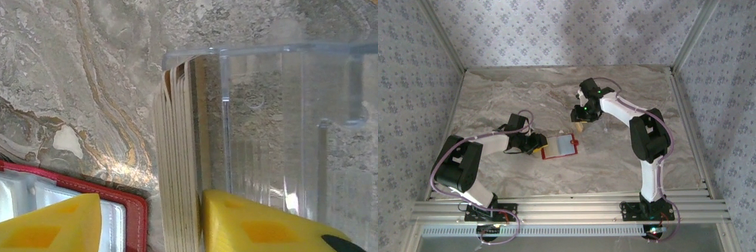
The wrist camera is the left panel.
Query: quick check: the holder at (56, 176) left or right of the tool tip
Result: Left
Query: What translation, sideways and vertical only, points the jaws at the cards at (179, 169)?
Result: Right: 0.4 inches, then up: 0.3 inches
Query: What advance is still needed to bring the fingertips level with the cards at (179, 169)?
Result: 0.3 inches
